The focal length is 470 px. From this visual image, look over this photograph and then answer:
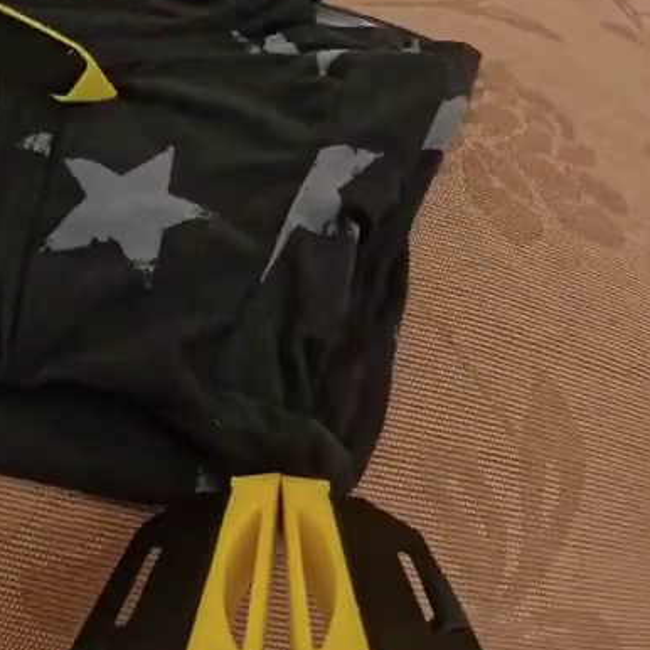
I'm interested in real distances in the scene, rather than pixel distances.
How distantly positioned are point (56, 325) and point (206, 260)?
62mm

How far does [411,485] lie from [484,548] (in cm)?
4.1

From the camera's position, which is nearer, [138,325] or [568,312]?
[138,325]

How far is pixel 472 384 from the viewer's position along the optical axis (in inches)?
8.05

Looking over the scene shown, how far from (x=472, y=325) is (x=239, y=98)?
0.15 meters

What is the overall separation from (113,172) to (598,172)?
0.27 metres

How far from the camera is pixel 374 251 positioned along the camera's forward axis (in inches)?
8.32

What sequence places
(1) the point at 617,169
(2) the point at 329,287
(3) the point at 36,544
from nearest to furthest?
1. (3) the point at 36,544
2. (2) the point at 329,287
3. (1) the point at 617,169

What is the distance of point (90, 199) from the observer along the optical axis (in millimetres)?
187

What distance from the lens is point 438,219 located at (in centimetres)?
23.8

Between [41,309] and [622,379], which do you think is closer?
[41,309]

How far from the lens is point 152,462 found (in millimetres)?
155

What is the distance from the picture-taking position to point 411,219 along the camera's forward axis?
0.746 ft

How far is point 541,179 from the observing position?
0.27m

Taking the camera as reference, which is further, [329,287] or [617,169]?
[617,169]

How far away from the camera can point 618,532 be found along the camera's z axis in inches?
7.39

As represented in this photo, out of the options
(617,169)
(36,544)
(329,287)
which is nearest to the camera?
(36,544)

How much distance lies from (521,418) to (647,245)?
0.519 feet

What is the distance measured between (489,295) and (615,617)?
162 millimetres

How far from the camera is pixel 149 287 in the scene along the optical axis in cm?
17.5

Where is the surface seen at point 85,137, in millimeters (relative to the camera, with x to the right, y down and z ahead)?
(-105, -93, 202)

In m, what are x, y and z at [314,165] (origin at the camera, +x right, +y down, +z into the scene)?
(-0.004, -0.070, 0.209)

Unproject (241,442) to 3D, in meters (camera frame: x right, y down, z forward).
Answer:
(-0.028, 0.038, 0.153)
